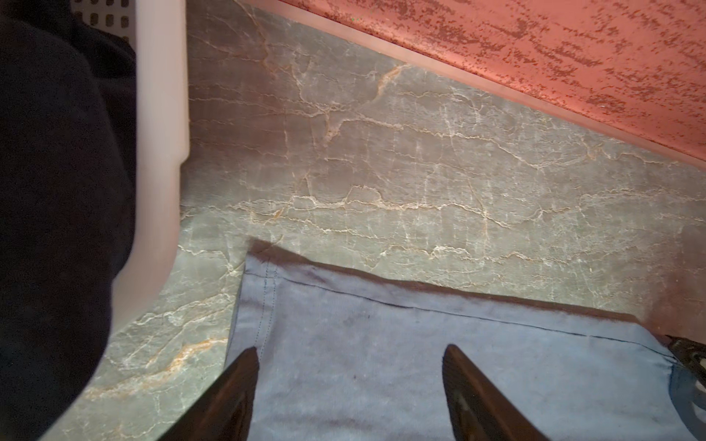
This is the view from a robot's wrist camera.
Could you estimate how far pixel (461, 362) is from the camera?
Approximately 8.1 centimetres.
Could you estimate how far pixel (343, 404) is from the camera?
Approximately 19.8 centimetres.
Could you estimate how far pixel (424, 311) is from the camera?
Approximately 22.1 centimetres.
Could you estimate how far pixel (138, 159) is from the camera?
Approximately 9.2 centimetres.
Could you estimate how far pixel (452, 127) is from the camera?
Approximately 24.8 centimetres.
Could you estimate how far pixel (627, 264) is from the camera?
Approximately 27.9 centimetres.
